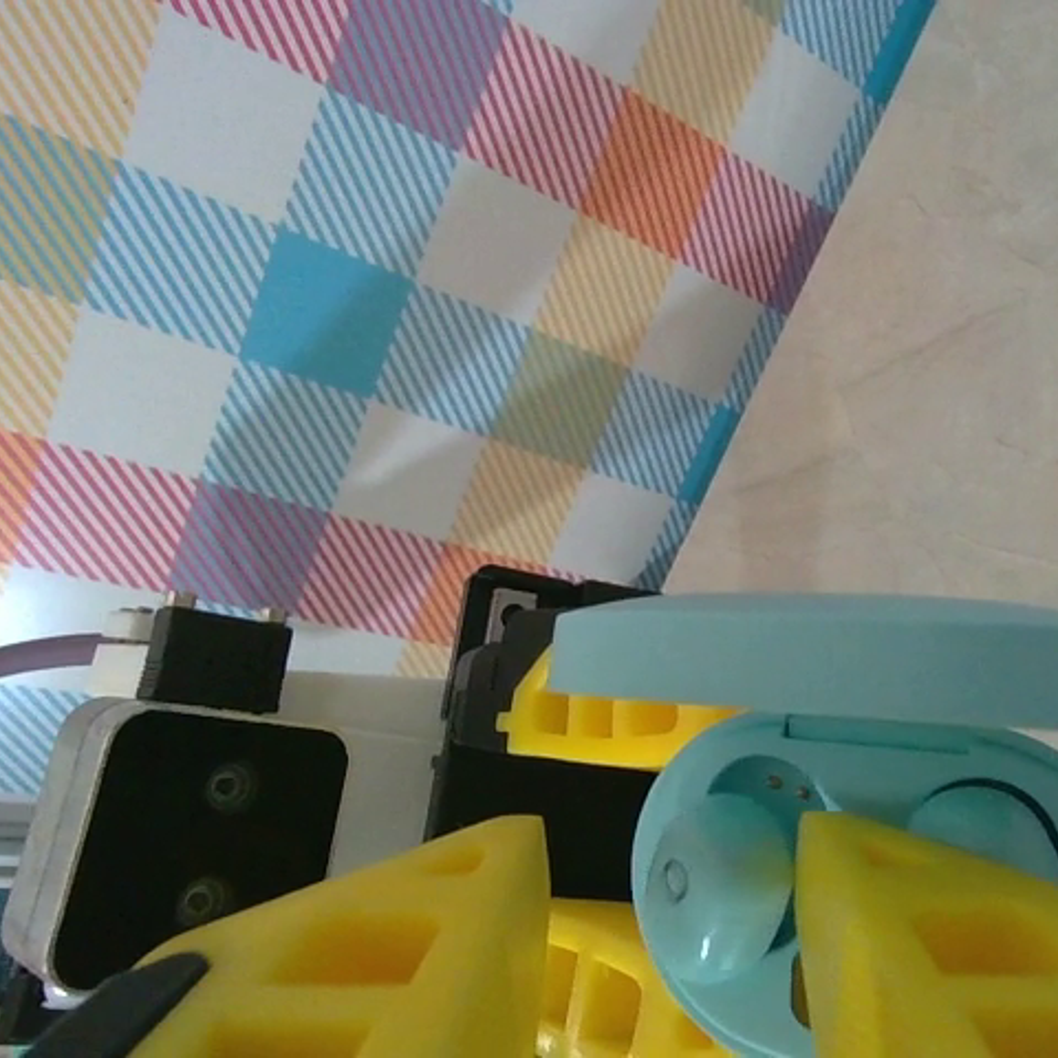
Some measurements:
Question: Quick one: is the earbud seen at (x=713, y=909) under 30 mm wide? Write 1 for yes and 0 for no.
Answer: 1

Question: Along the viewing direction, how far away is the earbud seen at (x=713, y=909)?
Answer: 4 in.

